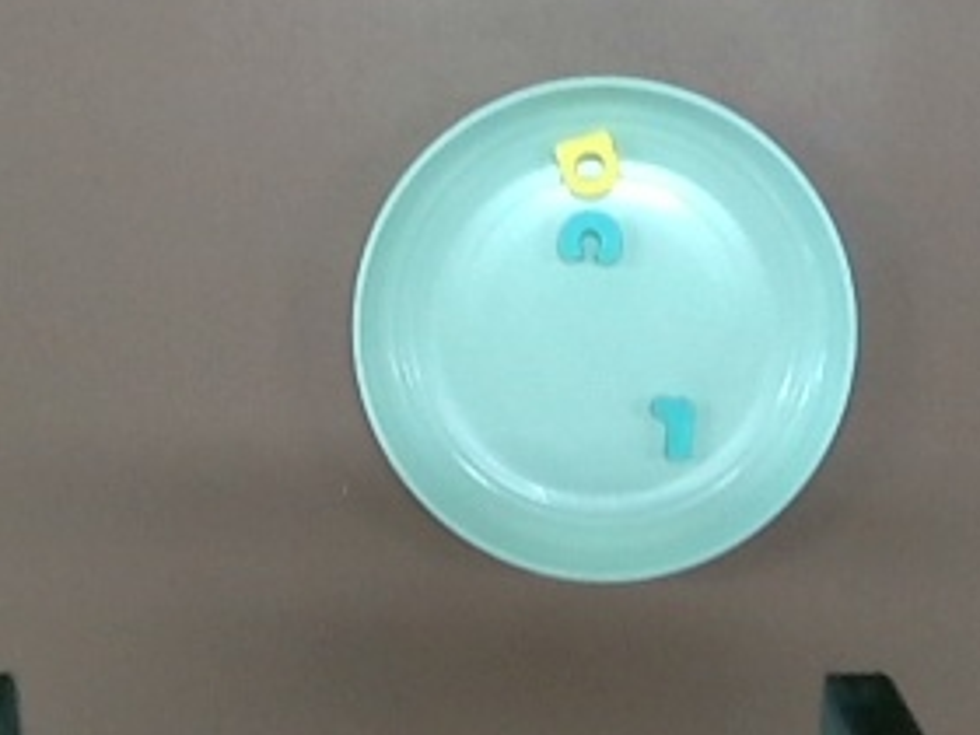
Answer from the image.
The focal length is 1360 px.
breadth of the green plate - 20 cm
range to the green plate - 55 cm
